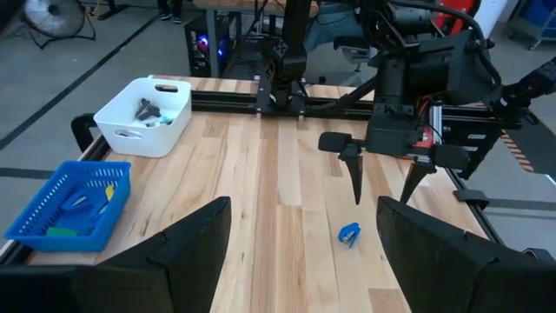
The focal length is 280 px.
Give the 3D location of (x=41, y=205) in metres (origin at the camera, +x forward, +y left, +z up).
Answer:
(0.418, 0.358, -0.070)

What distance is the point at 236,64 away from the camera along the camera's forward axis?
97.20 inches

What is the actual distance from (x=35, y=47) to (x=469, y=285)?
4.042 metres

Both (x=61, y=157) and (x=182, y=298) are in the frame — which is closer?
(x=182, y=298)

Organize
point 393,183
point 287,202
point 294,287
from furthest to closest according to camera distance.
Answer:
point 393,183 → point 287,202 → point 294,287

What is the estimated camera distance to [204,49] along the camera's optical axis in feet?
7.616

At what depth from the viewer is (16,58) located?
2703mm

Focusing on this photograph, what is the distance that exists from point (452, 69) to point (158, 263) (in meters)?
0.336

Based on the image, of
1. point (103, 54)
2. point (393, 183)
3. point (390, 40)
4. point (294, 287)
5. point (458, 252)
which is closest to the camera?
point (458, 252)

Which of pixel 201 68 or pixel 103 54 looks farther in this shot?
pixel 103 54

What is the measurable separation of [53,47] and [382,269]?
383.9cm

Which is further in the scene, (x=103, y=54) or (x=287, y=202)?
(x=103, y=54)

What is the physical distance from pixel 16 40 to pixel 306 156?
3954mm

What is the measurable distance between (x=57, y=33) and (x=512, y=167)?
4.378 meters

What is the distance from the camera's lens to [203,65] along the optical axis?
2414mm

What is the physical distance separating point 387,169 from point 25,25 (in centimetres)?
423.7

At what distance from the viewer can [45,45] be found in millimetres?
2967

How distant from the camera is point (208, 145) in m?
0.618

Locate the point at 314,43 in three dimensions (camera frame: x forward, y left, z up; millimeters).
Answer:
(1933, -235, 799)

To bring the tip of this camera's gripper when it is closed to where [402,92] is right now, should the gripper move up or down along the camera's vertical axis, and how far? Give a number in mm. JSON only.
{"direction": "up", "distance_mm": 103}

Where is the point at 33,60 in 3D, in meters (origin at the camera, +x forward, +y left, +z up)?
(2.700, 2.389, 0.957)

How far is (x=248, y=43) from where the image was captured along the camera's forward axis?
280.0 cm

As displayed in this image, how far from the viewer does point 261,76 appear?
2.749 ft

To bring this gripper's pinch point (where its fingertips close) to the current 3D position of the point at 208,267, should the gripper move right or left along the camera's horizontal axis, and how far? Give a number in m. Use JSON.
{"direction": "left", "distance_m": 0.031}

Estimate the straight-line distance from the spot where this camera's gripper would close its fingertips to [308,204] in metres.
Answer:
0.407

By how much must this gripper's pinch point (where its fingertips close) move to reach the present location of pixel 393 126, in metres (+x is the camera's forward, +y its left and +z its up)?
(0.242, -0.133, 0.060)

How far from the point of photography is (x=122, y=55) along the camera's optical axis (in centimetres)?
292.6
